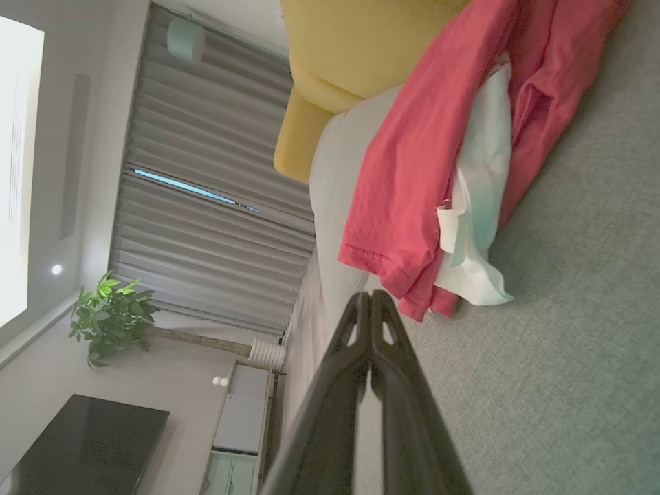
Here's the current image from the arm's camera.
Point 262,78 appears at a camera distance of 11.2 ft.
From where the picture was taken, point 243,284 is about 13.3 ft away.
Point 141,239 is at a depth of 12.6 ft.
